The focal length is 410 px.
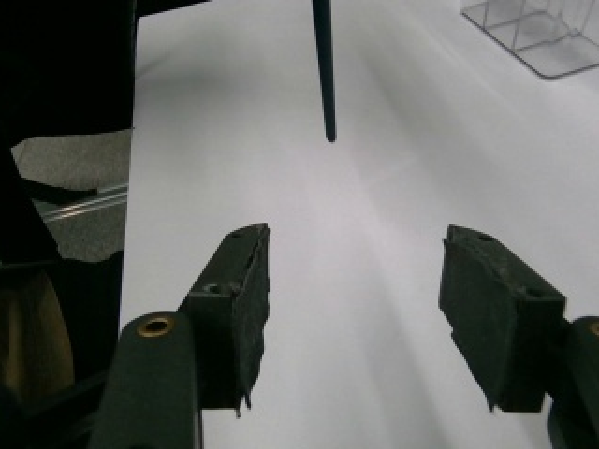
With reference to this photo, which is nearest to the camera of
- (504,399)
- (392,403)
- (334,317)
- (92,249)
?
(504,399)

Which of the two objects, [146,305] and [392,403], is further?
[146,305]

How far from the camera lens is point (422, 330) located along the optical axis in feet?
0.600

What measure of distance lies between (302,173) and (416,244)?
8.9 cm

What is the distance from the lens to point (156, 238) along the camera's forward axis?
0.248 metres

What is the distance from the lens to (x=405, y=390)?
0.552 feet

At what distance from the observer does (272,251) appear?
8.93 inches

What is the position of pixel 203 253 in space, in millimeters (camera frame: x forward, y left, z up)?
(234, 55, -17)

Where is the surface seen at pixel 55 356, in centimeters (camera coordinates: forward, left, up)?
(30.6, 18.1, -9.8)

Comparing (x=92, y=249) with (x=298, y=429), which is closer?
(x=298, y=429)

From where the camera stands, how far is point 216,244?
237 millimetres

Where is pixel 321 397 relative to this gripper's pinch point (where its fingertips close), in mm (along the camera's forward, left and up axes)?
(61, 4, -65)

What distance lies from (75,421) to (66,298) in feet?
1.072

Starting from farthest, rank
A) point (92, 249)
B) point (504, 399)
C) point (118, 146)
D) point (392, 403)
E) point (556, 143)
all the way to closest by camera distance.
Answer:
point (118, 146) → point (92, 249) → point (556, 143) → point (392, 403) → point (504, 399)

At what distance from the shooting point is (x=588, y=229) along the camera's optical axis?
19.9cm

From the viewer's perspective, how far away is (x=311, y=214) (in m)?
0.239

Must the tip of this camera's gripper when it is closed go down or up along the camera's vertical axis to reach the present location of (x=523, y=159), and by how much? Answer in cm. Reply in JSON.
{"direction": "up", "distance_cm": 4.7}

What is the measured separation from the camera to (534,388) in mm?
71

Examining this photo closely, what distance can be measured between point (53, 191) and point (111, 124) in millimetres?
250

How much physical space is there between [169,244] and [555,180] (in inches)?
8.85

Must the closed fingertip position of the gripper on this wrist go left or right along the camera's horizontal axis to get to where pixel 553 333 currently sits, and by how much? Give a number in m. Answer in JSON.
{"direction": "right", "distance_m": 0.030}

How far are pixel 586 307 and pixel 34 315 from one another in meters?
0.369

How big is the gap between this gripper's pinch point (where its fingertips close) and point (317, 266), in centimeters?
10.4

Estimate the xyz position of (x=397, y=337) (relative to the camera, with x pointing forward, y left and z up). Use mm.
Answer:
(183, -45, -52)

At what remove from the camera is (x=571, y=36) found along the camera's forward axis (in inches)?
11.92

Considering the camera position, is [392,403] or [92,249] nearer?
[392,403]

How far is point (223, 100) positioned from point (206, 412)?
24.0 centimetres
